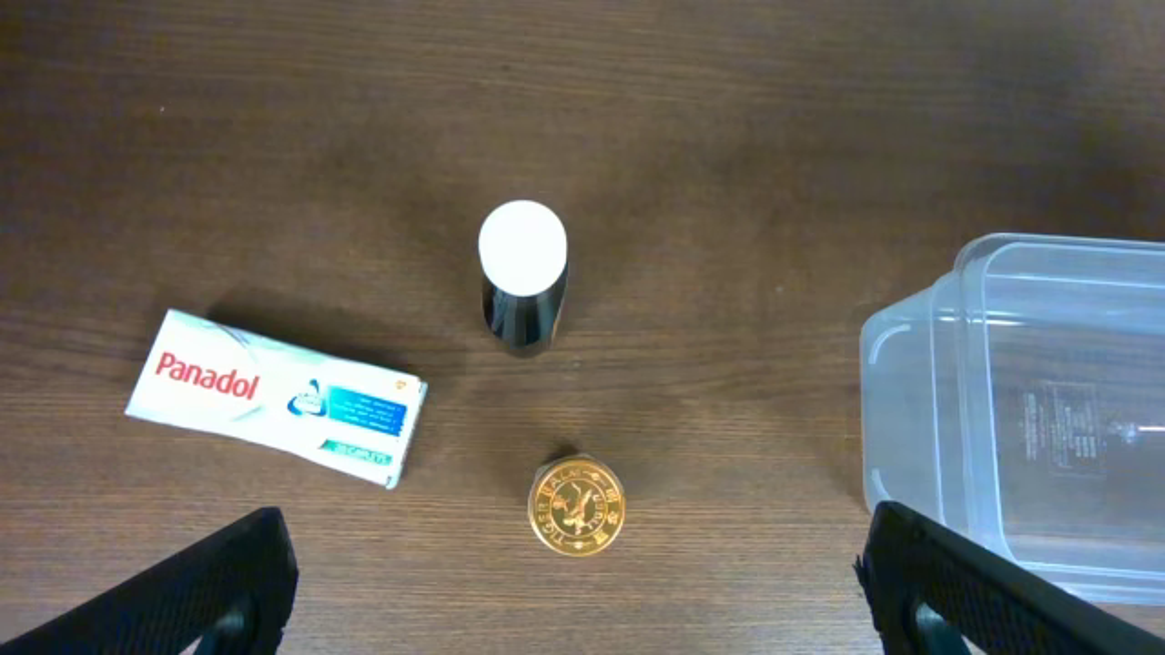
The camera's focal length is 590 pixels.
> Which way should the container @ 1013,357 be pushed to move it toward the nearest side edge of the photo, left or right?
right
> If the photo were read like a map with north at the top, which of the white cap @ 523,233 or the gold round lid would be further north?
the white cap
